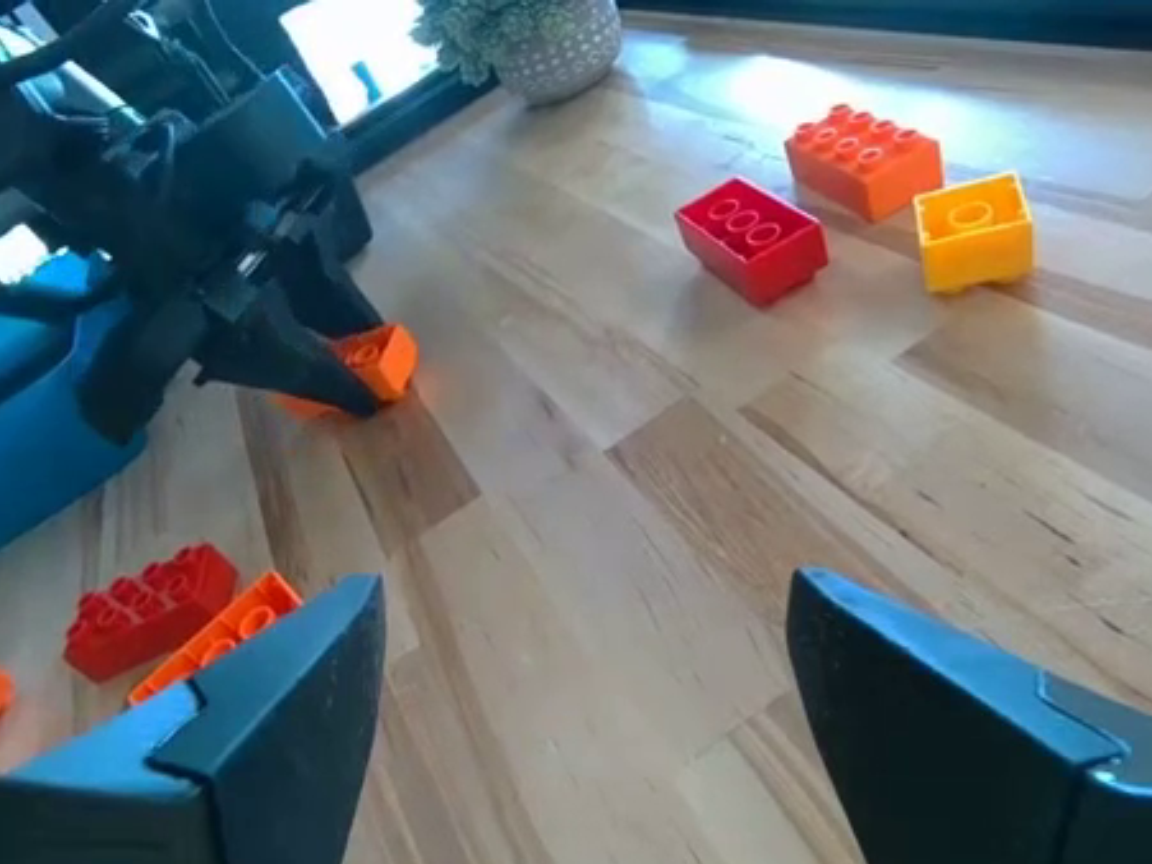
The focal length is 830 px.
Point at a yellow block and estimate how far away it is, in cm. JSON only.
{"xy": [974, 221], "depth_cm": 27.1}
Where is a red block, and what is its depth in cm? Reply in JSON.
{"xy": [752, 233], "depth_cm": 32.4}
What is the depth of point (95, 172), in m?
0.299
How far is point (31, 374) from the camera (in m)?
0.637
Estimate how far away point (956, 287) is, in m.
0.279
